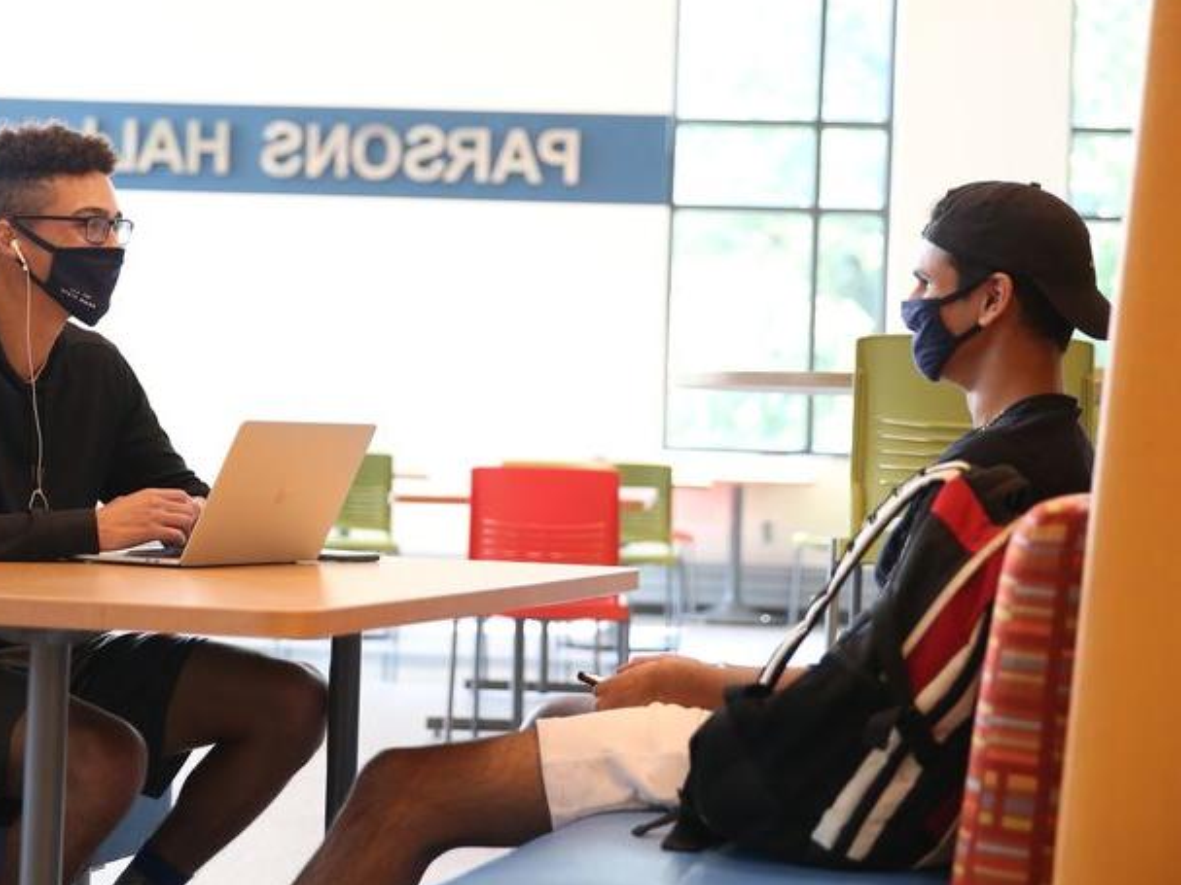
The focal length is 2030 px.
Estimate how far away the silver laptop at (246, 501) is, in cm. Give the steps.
Endpoints: (83, 557), (374, 428)
Actual size ≈ 39.9 cm
Size in pixels = sqrt((374 - 83)^2 + (557 - 428)^2) = 318 px
Distance = focal length * actual size / size in pixels = 2030 * 39.9 / 318 = 254.7 cm
